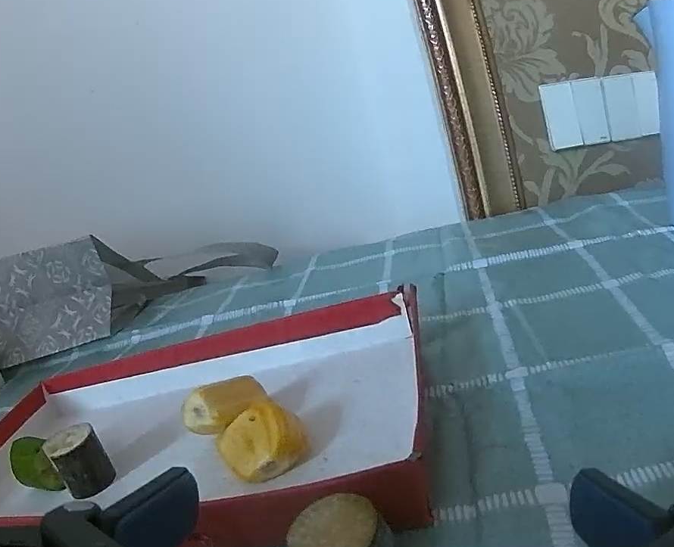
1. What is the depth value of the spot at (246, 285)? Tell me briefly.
About 66.4 cm from the camera.
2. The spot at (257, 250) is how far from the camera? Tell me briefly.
The depth is 70.7 cm.
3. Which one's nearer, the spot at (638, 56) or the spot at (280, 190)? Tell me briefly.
Looks like the spot at (638, 56).
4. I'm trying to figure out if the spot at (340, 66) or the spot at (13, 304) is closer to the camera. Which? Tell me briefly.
The nearer one is the spot at (13, 304).
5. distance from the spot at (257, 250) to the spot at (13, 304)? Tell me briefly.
About 31.7 cm apart.
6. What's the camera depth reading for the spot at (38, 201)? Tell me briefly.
Close to 91.1 cm.
